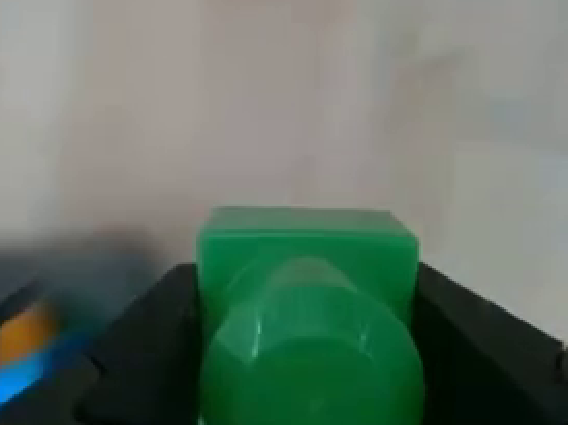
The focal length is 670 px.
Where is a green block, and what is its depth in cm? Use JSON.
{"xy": [310, 347], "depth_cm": 7.7}
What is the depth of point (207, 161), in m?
0.239
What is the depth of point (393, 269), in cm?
9.3
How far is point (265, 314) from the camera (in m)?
0.081
